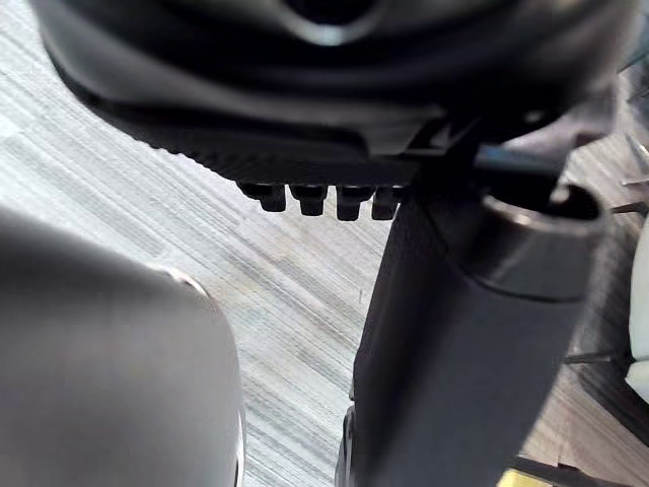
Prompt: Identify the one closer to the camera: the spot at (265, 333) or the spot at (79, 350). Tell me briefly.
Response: Should be the spot at (79, 350).

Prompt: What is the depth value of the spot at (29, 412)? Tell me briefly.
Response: Estimated at 133 millimetres.

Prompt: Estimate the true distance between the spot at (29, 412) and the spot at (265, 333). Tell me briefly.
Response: About 463 millimetres.

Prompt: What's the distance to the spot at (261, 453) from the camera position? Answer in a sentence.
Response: I'd estimate 542 millimetres.

